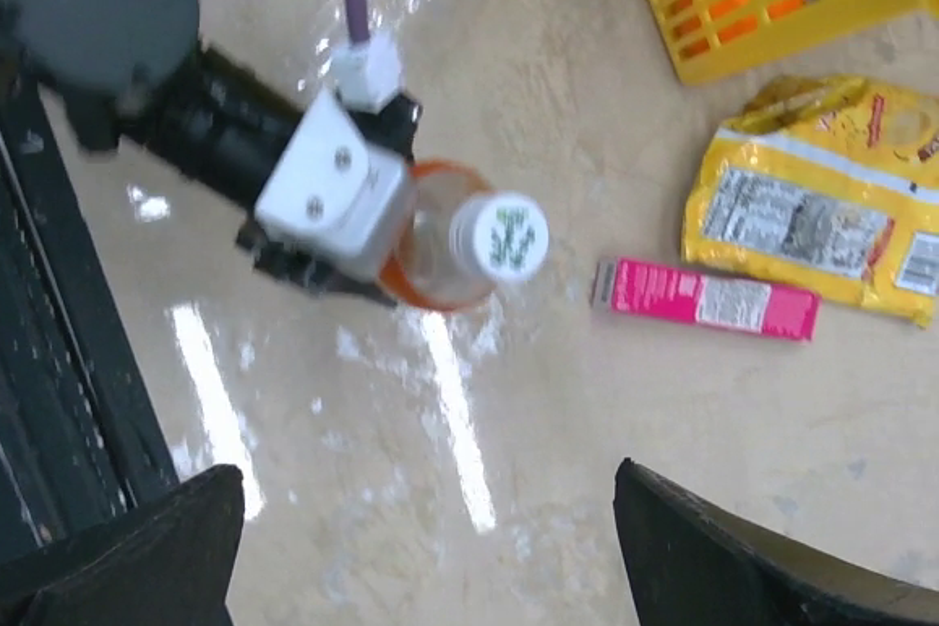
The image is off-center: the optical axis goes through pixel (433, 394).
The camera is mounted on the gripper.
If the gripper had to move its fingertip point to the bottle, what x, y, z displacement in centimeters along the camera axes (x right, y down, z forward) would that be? (1.6, -6.9, 6.1)
